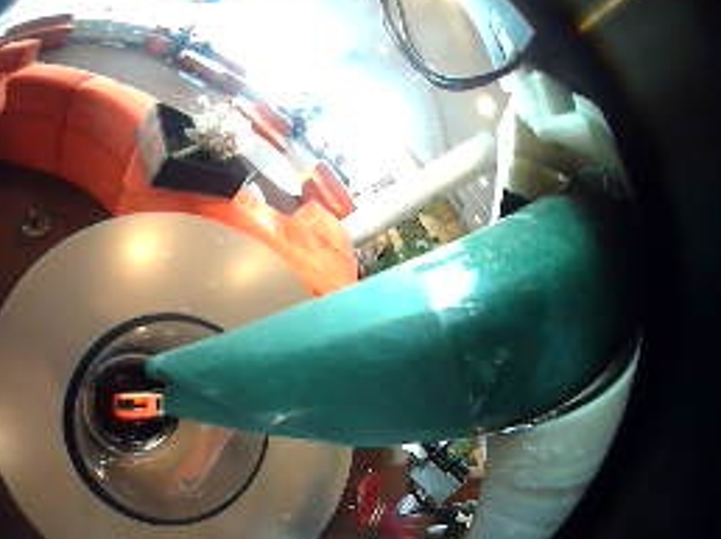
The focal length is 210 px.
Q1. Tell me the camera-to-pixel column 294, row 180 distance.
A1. The camera is 6.9 feet from pixel column 294, row 180.

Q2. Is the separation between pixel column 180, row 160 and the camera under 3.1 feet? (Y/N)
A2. Y

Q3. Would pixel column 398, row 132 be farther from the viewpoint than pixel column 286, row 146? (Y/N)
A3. Y

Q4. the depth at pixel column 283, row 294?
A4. That's 1.9 feet.

